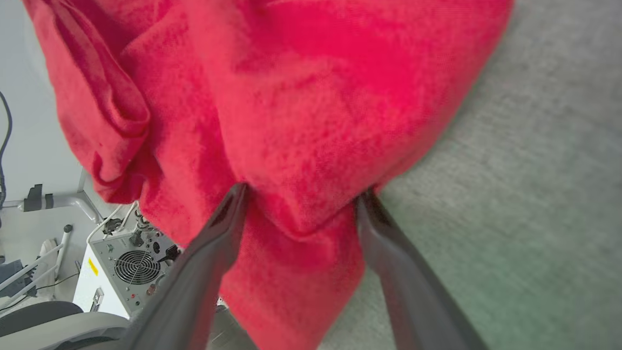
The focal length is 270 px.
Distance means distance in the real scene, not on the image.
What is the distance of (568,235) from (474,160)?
0.033 m

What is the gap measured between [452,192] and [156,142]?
0.132 meters

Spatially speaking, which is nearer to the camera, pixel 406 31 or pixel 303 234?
pixel 406 31

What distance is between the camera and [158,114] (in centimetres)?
12.4

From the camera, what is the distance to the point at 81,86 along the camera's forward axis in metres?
0.105

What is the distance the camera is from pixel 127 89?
11.5 cm

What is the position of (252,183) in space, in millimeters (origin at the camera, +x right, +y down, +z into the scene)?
(-25, 3, 109)

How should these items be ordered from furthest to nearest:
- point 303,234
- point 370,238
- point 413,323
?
point 303,234
point 370,238
point 413,323

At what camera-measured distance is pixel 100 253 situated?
65.9 cm

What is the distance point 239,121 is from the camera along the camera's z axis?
105mm

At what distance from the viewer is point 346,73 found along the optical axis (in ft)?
0.309

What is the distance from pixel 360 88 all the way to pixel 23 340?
300mm

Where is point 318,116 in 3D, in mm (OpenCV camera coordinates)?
(2, -21, 95)

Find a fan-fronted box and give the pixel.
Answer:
(131, 266)

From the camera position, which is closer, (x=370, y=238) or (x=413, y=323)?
(x=413, y=323)

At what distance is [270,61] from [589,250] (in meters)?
0.120

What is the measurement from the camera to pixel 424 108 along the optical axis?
83 millimetres

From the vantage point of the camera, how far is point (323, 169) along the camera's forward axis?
94mm
